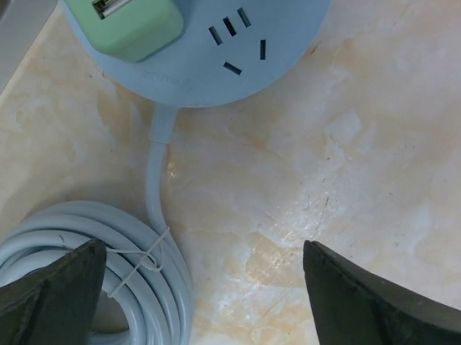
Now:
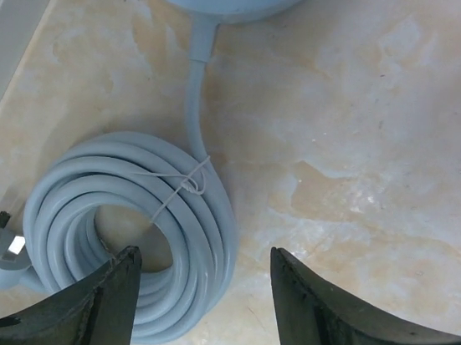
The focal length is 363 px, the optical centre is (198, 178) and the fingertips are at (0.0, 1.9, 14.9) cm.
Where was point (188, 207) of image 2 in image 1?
[147, 284]
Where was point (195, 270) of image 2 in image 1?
[151, 335]
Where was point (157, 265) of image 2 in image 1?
[113, 326]
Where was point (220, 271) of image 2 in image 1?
[177, 338]
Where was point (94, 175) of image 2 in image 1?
[53, 250]
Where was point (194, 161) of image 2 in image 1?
[154, 234]
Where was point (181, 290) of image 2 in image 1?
out of view
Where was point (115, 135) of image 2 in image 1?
[76, 205]
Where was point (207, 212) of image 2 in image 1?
[164, 286]
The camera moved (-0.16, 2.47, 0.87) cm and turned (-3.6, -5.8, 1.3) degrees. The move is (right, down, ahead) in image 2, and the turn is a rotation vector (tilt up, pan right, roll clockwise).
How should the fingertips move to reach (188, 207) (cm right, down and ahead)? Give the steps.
Match in image 1: (147, 284)
Lens distortion: small
Without the rotation = (147, 284) rotated by (3.6, 5.8, -1.3) degrees = (187, 260)
Shift in y = 260 − 207 = 53 px
Pixels from centre = 260 − 178 = 82 px
Depth = (focal length × move down − pixels from centre × move ahead) ÷ shift = (363 × 2.47 − 82 × 0.87) ÷ 53 = (896.61 − 71.34) ÷ 53 = 825.27 ÷ 53 = 15.6 cm
Right of the camera = (x − centre x) × depth ÷ focal length = (188 − 198) × 15.6 ÷ 363 = -0.4 cm
Down from the camera = (y − centre y) × depth ÷ focal length = (207 − 178) × 15.6 ÷ 363 = 1.2 cm
From the fingertips = (right, down, depth) − fingertips = (-0.4, 1.2, 15.6) − (0.0, 1.9, 14.9) = (-0.4, -0.7, 0.7) cm
Between the fingers? maybe
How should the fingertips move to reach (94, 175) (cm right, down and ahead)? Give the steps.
Match in image 1: (53, 250)
Lens distortion: small
Without the rotation = (53, 250) rotated by (3.6, 5.8, -1.3) degrees = (97, 227)
Shift in y = 227 − 175 = 52 px
Pixels from centre = 227 − 178 = 49 px
Depth = (focal length × move down − pixels from centre × move ahead) ÷ shift = (363 × 2.47 − 49 × 0.87) ÷ 52 = (896.61 − 42.63) ÷ 52 = 853.98 ÷ 52 = 16.4 cm
Right of the camera = (x − centre x) × depth ÷ focal length = (94 − 198) × 16.4 ÷ 363 = -4.7 cm
Down from the camera = (y − centre y) × depth ÷ focal length = (175 − 178) × 16.4 ÷ 363 = -0.1 cm
From the fingertips = (right, down, depth) − fingertips = (-4.7, -0.1, 16.4) − (0.0, 1.9, 14.9) = (-4.7, -2.0, 1.5) cm
Between the fingers? no
